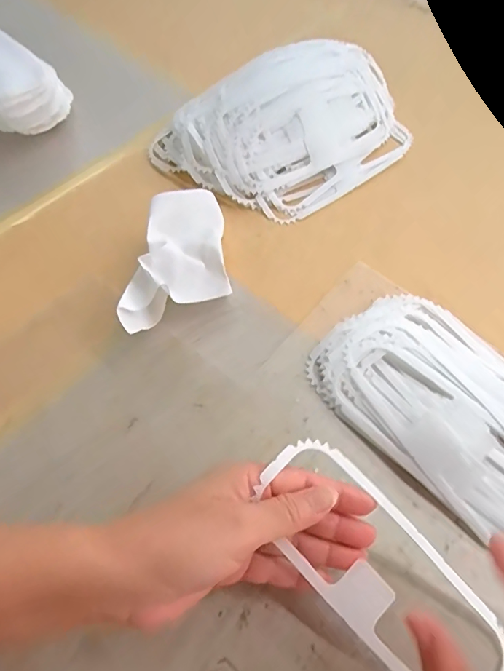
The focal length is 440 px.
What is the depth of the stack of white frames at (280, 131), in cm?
45.9
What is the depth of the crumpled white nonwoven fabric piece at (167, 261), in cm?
37.9
